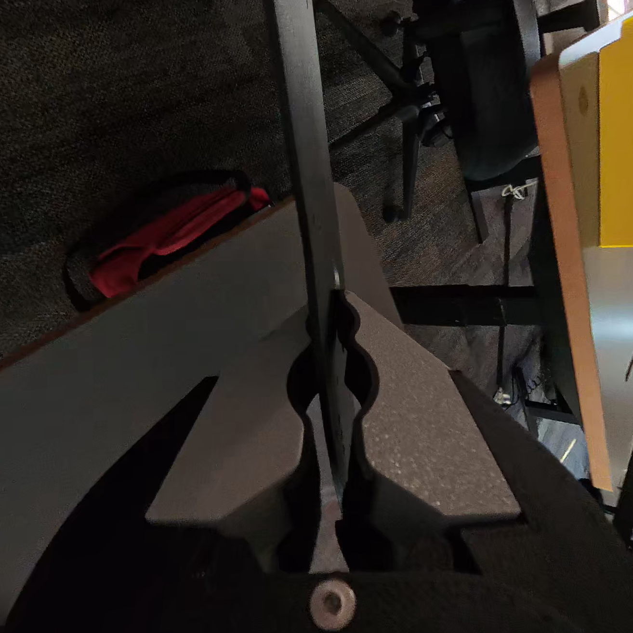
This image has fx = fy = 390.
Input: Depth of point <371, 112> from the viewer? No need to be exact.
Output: 1.32 metres
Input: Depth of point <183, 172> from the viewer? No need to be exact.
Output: 0.90 metres
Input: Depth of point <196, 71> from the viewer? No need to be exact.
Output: 0.95 metres
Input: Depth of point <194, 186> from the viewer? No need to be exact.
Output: 0.94 metres
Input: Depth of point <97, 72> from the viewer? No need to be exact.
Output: 0.83 metres
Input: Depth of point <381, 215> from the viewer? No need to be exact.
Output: 1.37 metres
